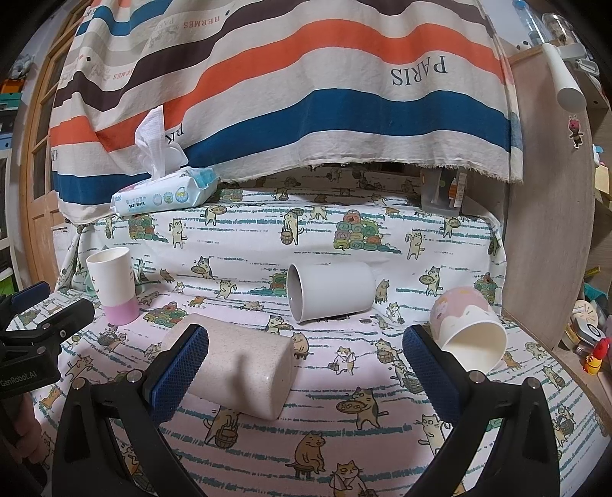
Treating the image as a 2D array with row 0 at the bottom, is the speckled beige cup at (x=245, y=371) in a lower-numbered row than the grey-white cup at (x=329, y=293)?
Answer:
Yes.
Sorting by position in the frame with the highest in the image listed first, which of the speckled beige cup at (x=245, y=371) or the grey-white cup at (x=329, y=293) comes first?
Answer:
The grey-white cup.
